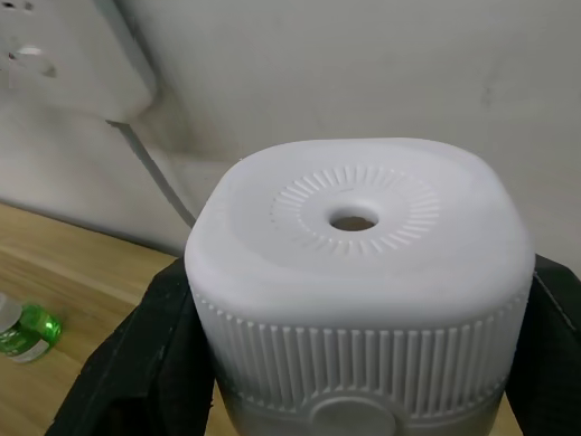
Q: Say how much deeper the point at (101, 263) sits than the white heater located at (358, 303). (Unit: inches) Digits only.
A: 13.6
Q: Say how much deeper the point at (34, 329) sits than the point at (160, 299). (Unit: inches) Digits only.
A: 11.3
Q: Say how much deeper the point at (44, 362) sits than the point at (517, 217). (Unit: inches) Digits only.
A: 11.0
Q: How far away does the point at (320, 195) sit from the point where this was shot (inches)? Digits only.
A: 3.3
Q: How far away from the viewer does the point at (99, 282) sit (inches)? Digits only.
A: 15.3
